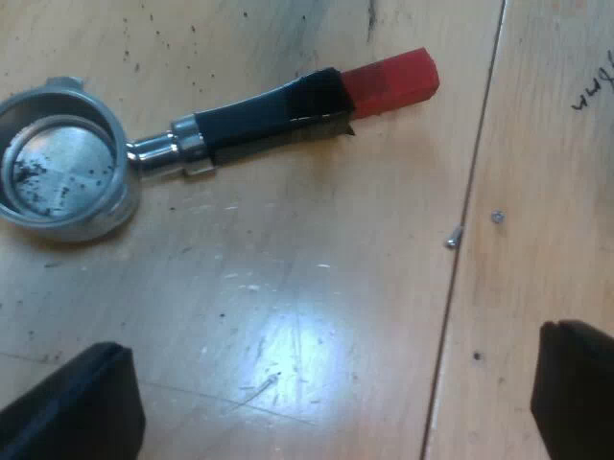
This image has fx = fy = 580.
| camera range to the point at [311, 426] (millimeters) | 250 |
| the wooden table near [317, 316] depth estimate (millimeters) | 265 |
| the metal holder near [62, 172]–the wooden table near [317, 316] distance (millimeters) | 131 |
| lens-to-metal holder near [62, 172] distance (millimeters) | 261 |
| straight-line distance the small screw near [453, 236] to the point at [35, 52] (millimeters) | 222 |
